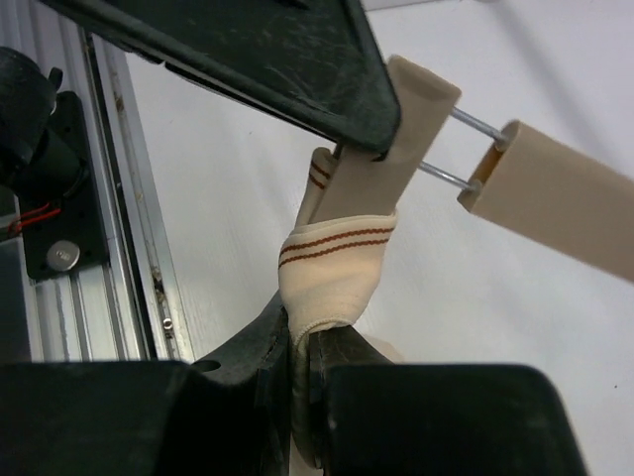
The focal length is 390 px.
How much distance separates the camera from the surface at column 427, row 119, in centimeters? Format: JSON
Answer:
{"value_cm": 10.0}
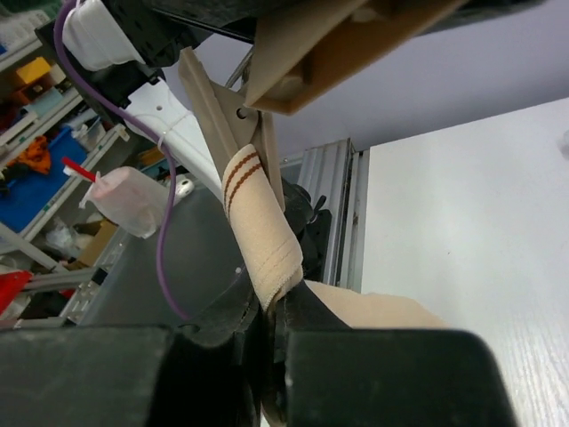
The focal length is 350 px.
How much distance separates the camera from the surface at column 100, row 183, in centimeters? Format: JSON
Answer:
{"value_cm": 69.0}
